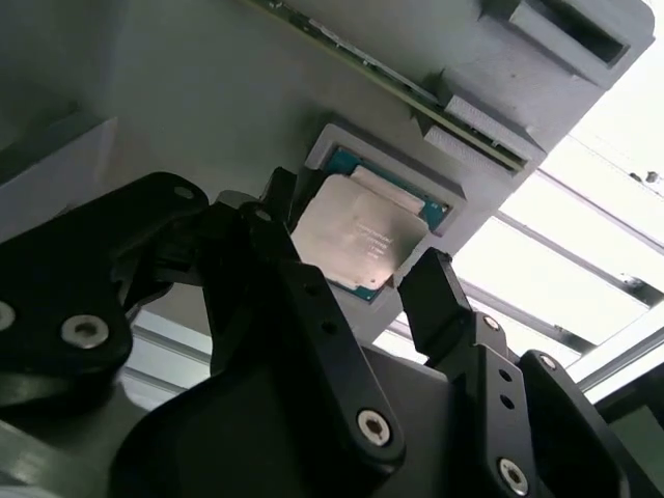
The image puts the cpu at 358,242 at a depth of 15.6 cm.
The image puts the spot at pixel 60,63 at a depth of 13.9 cm.
The image puts the spot at pixel 543,469 at a depth of 8.9 cm.
The image puts the spot at pixel 72,302 at a depth of 6.2 cm.
